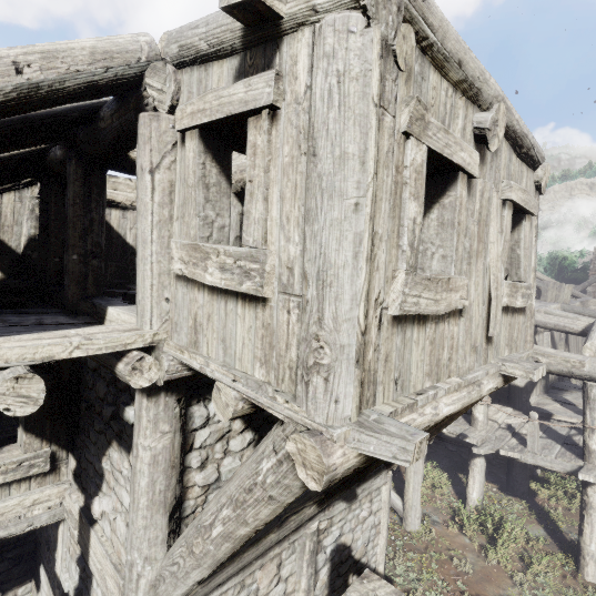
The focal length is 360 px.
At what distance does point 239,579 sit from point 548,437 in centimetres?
911

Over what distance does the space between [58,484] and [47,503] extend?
271 millimetres

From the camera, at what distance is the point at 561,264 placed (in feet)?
168

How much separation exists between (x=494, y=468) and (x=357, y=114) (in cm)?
1308

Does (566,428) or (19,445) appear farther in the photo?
(566,428)

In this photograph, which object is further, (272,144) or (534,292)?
(534,292)

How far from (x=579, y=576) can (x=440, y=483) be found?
12.2ft

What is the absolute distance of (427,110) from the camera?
2.56 meters

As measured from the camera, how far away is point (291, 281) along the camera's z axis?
7.88 ft

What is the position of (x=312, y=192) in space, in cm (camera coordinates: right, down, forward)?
(8, -64, 218)

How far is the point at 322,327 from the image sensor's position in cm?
211

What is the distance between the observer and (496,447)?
30.5ft

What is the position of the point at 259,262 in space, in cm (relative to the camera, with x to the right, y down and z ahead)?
(-28, -25, 250)

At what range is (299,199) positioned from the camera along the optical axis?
7.67ft

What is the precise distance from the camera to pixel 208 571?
3.09m

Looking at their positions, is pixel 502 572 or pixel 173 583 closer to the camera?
pixel 173 583

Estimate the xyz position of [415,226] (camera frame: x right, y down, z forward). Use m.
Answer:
(0.84, -0.51, 2.61)

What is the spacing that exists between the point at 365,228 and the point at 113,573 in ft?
15.4

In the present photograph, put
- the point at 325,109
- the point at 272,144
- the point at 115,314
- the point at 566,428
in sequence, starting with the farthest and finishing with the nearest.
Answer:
the point at 566,428, the point at 115,314, the point at 272,144, the point at 325,109

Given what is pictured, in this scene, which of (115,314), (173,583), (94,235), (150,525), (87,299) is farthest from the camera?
(94,235)

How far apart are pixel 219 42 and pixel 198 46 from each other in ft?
1.03

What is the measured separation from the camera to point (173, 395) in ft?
11.7

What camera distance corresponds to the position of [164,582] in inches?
134
